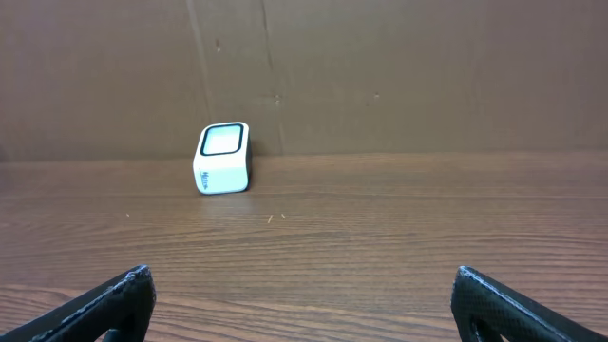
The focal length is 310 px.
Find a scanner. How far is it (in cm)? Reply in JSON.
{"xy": [223, 158], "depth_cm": 51.6}
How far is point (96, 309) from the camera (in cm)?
6.9
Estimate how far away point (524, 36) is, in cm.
49.2
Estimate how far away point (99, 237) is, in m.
0.448
